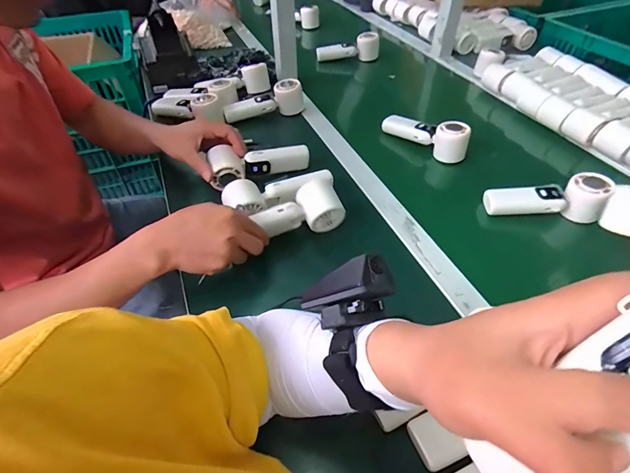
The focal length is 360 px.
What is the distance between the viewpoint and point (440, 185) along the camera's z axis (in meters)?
0.694

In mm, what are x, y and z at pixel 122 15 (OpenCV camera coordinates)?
(-594, -681, 1111)

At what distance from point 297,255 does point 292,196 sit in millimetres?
88

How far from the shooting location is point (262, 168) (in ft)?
1.914

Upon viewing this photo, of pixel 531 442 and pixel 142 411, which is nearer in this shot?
pixel 531 442

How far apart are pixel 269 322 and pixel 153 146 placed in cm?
43.1

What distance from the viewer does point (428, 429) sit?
0.326 meters

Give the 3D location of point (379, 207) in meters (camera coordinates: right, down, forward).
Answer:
(0.093, -0.041, 0.521)

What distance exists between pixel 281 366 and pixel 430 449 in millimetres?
158

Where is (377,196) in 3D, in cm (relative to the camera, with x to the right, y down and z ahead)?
(9.5, -6.1, 54.7)

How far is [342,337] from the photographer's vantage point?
0.236m

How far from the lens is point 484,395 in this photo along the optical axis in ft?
0.445

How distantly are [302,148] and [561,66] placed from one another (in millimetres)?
662

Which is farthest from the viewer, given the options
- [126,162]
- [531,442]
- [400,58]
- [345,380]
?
[400,58]

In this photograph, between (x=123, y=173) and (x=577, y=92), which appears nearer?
(x=577, y=92)

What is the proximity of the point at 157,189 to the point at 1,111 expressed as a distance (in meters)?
0.655

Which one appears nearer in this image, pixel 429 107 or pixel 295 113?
pixel 295 113

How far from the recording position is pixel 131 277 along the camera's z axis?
39.6 centimetres

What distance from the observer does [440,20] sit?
0.912 m

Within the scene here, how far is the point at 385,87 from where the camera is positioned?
107.8cm

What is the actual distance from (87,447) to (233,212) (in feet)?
0.932

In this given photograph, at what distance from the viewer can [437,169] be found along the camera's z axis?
68.1cm

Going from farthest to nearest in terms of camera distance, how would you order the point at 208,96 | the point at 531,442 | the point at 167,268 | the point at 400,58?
the point at 400,58, the point at 208,96, the point at 167,268, the point at 531,442
